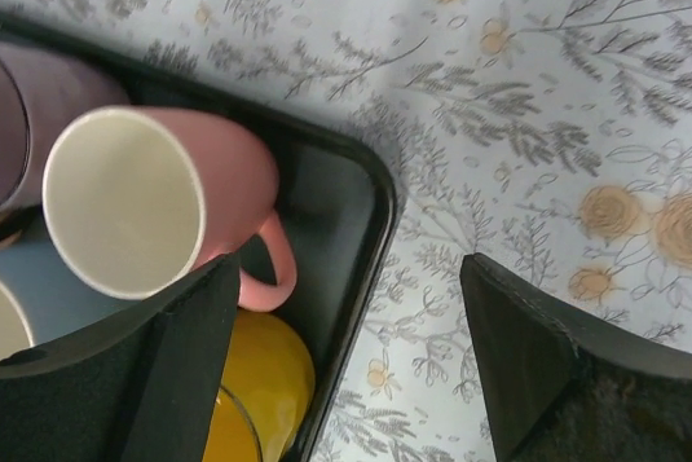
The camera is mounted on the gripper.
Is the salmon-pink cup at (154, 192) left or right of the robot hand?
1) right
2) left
2
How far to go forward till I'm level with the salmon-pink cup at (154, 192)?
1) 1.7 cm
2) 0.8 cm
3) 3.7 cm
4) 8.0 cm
4
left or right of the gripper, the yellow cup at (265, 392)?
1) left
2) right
1
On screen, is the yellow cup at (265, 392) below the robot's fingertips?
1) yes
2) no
1
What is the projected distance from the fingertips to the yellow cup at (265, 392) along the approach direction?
0.6 cm
